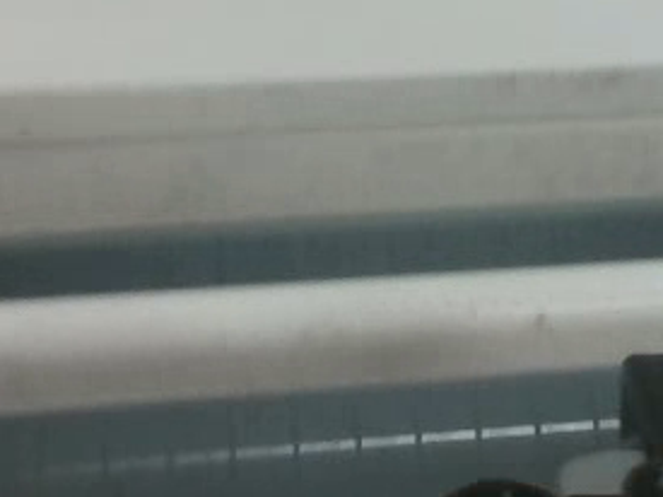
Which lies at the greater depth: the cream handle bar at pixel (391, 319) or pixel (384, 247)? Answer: The more distant is pixel (384, 247).
